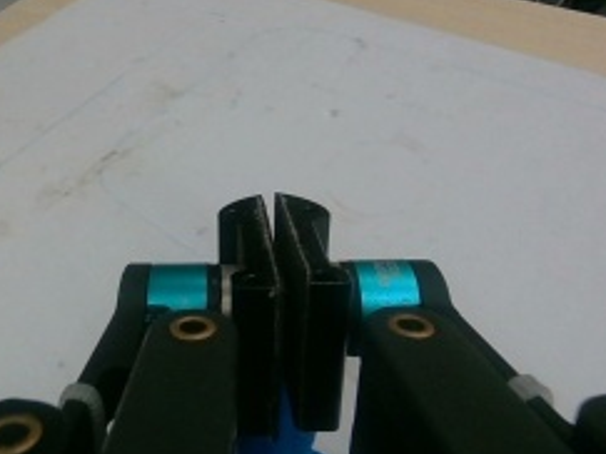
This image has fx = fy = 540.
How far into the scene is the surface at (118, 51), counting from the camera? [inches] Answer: approximately 14.7 in
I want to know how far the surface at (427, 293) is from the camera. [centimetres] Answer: approximately 9.2 cm
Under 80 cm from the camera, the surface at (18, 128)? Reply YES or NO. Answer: YES
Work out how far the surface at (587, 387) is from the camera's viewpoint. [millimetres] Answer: approximately 198 mm
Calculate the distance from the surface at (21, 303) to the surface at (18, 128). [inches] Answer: approximately 5.6 in
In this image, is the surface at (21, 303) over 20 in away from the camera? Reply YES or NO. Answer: NO
